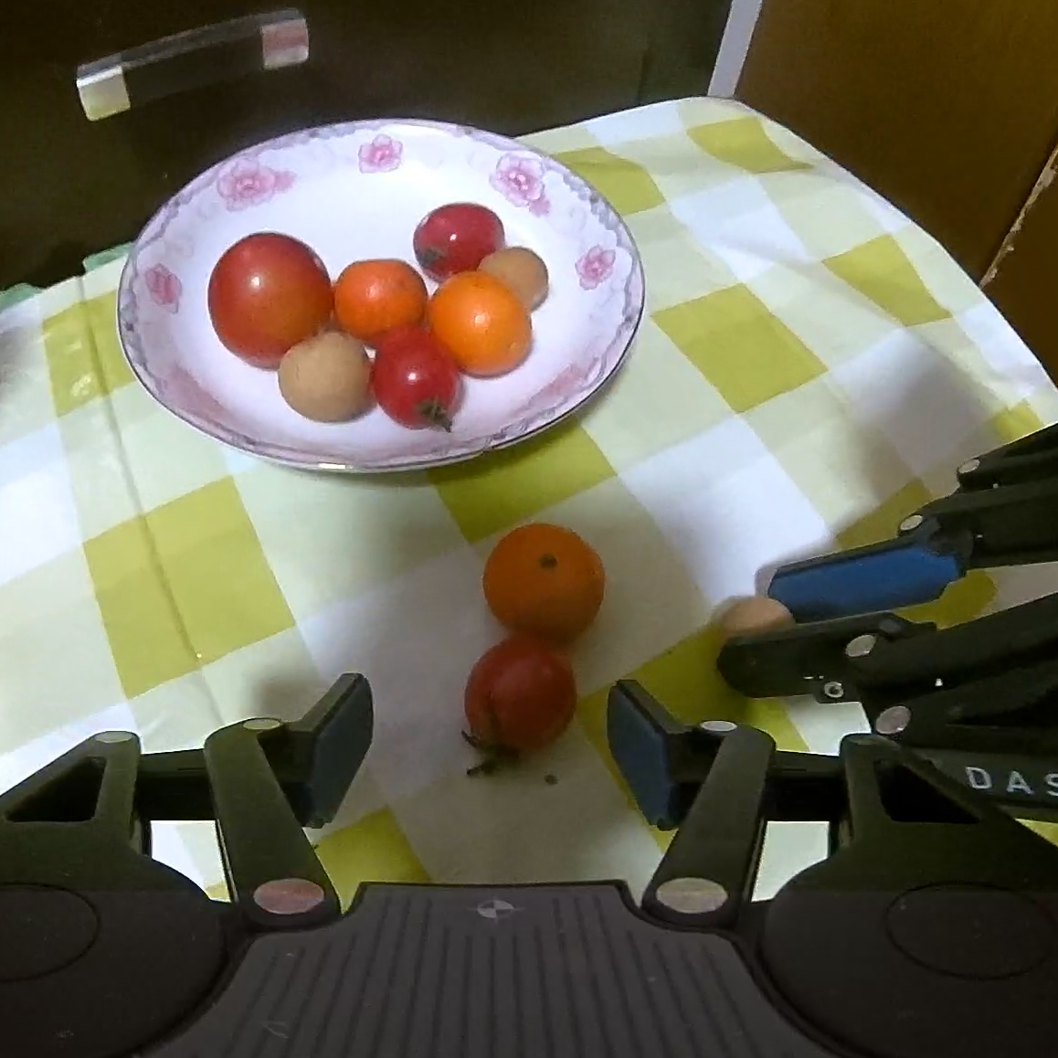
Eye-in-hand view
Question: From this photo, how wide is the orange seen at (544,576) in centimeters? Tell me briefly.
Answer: Probably around 3.3 cm.

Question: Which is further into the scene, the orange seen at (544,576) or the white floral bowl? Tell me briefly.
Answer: The white floral bowl, by depth.

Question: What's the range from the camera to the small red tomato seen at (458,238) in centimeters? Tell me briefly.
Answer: Somewhere near 23.1 cm.

